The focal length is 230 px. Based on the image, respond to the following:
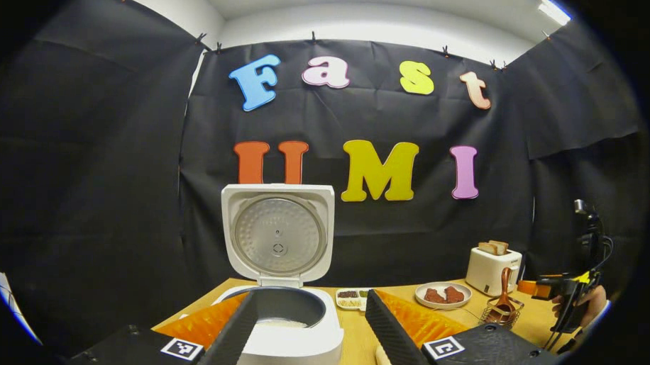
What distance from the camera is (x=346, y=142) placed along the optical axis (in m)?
0.89

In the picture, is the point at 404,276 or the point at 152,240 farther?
the point at 404,276

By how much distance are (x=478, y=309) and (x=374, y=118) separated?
2.856 feet

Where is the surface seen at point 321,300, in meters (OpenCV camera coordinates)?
(-0.006, 0.240, 0.355)

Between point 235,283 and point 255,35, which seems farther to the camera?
point 255,35

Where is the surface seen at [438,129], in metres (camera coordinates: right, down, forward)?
(0.497, -0.273, 0.888)

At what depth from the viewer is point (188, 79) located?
0.80m

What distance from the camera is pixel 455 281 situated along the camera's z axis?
2.218 ft

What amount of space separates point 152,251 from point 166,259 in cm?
7.7

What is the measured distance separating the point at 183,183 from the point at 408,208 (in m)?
0.94

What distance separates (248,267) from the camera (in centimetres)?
41.5

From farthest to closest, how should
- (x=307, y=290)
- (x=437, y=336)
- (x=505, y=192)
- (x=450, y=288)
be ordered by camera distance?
1. (x=505, y=192)
2. (x=450, y=288)
3. (x=307, y=290)
4. (x=437, y=336)

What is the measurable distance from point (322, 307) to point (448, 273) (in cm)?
80.4

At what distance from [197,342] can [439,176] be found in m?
1.00

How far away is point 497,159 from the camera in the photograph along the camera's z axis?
33.49 inches

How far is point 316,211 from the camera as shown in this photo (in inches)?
16.65

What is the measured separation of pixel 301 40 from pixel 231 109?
0.53 metres

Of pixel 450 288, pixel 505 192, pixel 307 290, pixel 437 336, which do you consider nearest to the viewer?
pixel 437 336

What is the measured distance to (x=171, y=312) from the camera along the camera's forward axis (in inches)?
23.93

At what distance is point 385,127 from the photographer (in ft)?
2.93

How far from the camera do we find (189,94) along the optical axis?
2.820 ft

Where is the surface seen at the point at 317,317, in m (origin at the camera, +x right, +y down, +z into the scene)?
(-0.011, 0.268, 0.331)

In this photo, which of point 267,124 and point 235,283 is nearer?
point 235,283
